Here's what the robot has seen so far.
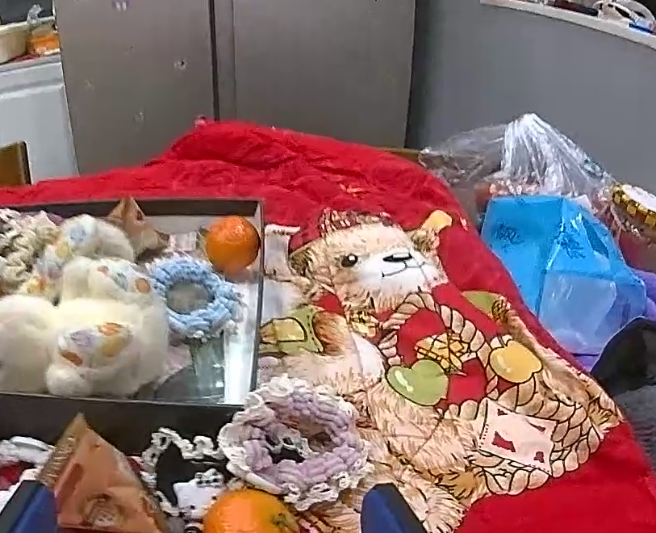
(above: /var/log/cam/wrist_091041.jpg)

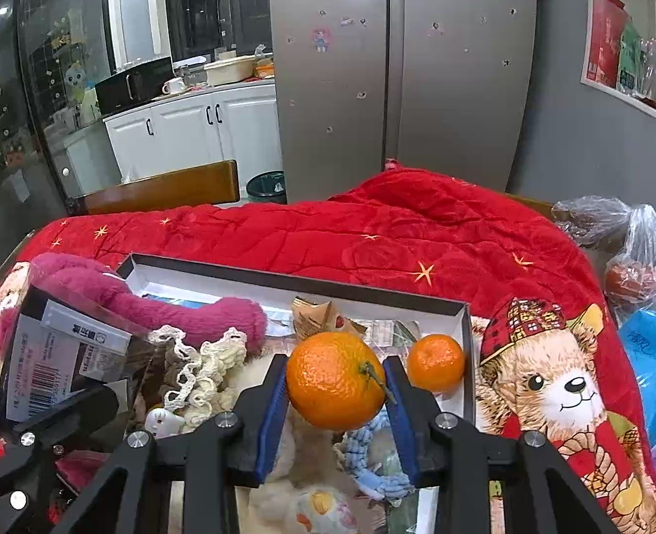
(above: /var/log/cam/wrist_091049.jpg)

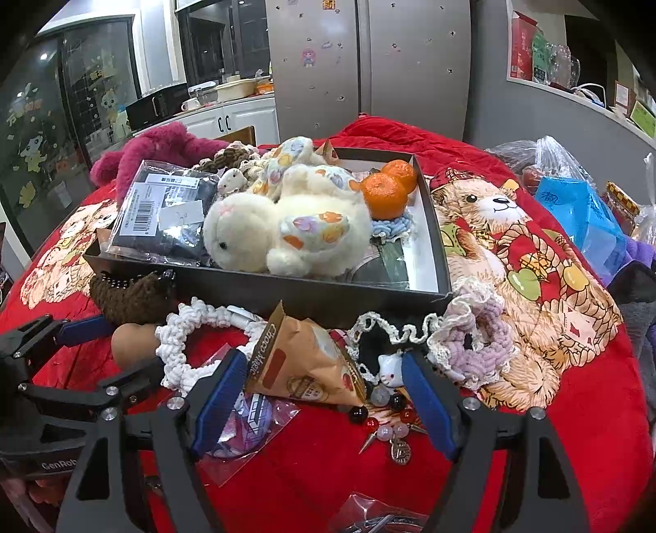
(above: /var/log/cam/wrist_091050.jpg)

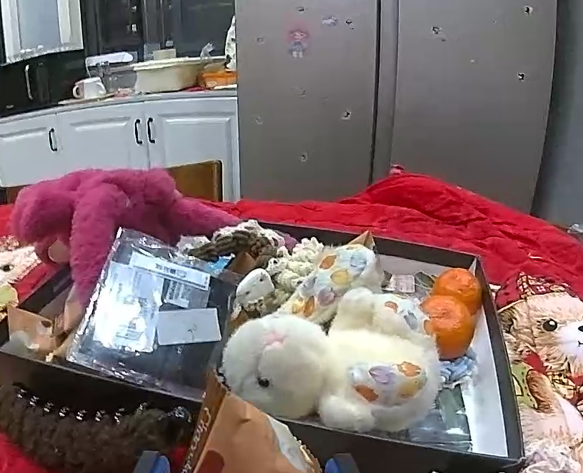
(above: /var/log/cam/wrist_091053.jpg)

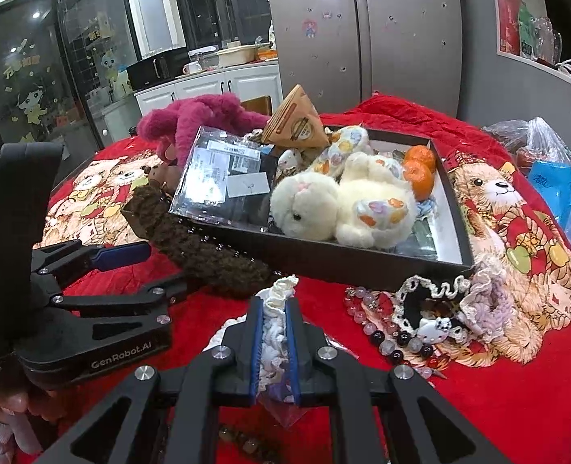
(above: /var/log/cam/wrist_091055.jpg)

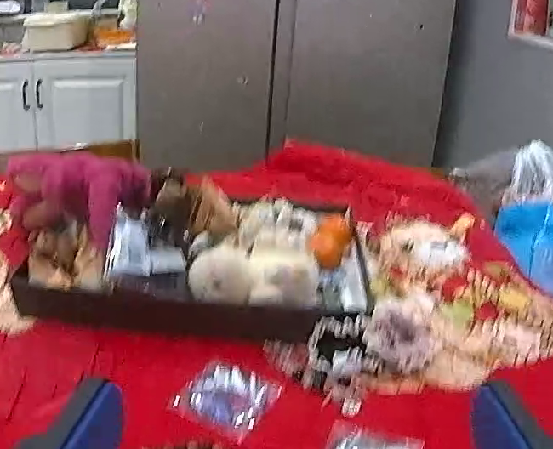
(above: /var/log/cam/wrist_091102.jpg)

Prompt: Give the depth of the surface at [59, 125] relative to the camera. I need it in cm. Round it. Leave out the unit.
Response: 183

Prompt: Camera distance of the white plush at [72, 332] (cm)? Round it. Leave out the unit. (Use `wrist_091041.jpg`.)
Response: 19

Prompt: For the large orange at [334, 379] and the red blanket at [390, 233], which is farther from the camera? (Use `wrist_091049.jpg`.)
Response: red blanket

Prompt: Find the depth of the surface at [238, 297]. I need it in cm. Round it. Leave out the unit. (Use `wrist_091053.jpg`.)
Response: 24

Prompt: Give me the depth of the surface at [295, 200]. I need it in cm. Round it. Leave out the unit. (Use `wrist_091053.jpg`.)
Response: 132

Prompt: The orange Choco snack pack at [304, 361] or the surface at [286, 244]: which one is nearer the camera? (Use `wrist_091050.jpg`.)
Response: orange Choco snack pack at [304, 361]

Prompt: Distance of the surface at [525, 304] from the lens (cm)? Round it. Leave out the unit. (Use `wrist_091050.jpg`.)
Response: 14

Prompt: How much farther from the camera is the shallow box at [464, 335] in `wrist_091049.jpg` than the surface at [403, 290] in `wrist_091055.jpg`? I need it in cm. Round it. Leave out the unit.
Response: 3

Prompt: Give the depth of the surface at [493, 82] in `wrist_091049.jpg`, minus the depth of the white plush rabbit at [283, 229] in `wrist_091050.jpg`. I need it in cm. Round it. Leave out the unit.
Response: 65

